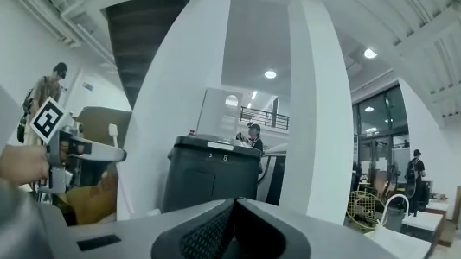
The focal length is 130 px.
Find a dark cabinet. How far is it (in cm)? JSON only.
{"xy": [212, 169], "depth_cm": 66.3}
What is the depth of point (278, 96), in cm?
676.9
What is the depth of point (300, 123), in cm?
55.6
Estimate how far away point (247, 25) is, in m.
3.680
